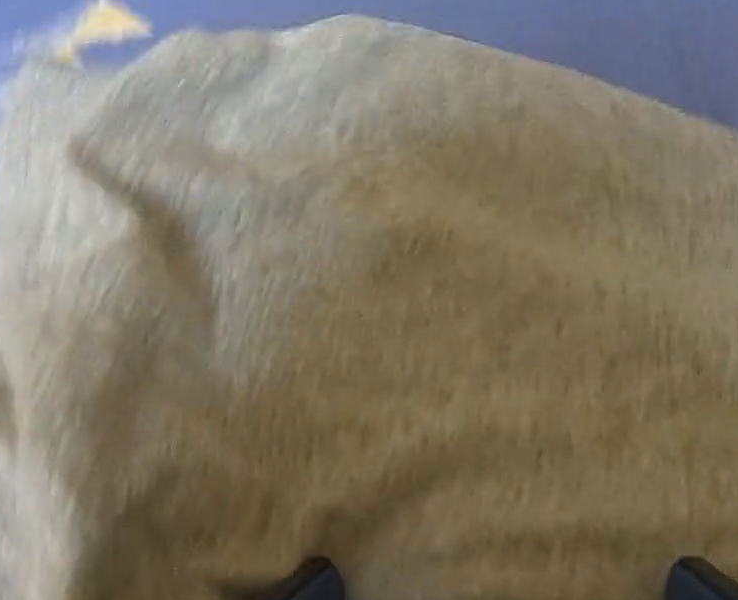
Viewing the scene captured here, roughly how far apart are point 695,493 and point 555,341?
1.74 inches

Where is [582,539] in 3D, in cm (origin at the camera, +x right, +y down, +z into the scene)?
(4.0, 4.6, 13.4)

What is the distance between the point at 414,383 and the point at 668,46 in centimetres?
20.7

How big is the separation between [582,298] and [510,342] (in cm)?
2.1

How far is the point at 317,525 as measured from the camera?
0.456 ft

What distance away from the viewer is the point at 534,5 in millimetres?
304

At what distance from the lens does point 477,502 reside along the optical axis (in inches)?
5.45

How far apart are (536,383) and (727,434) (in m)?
0.05

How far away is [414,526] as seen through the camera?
138mm

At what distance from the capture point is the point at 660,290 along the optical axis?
0.17 m

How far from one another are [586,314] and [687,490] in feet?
0.15

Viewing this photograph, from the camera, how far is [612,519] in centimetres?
13.7

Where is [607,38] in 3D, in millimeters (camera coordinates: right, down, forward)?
(92, -109, 284)

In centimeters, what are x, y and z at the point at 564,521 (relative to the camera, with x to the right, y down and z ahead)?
(3.7, 4.2, 13.6)

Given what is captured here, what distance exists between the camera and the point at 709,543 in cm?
13.6

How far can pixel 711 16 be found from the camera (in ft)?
0.97

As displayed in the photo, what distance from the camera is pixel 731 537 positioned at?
13.7 centimetres
